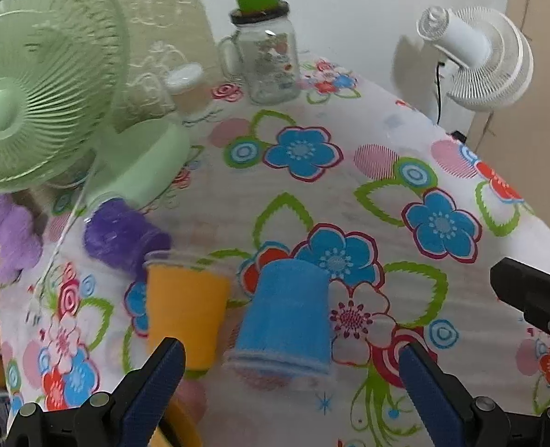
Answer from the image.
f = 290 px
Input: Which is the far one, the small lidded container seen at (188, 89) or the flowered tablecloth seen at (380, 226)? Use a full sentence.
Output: Ranking the small lidded container seen at (188, 89) and the flowered tablecloth seen at (380, 226) by depth, the farther comes out as the small lidded container.
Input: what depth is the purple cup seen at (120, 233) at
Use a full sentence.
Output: In this image, the depth of the purple cup seen at (120, 233) is roughly 9.3in.
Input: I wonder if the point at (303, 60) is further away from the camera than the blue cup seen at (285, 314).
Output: yes
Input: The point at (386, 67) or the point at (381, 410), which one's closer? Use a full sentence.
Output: When the point at (381, 410) and the point at (386, 67) are compared by distance to the camera, the closer is the point at (381, 410).
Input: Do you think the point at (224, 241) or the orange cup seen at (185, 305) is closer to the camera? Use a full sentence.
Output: Of the orange cup seen at (185, 305) and the point at (224, 241), the one nearer the lens is the orange cup seen at (185, 305).
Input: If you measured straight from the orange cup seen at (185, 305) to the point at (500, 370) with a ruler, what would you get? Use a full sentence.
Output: In the real scene, the orange cup seen at (185, 305) and the point at (500, 370) are separated by 10.5in, point to point.
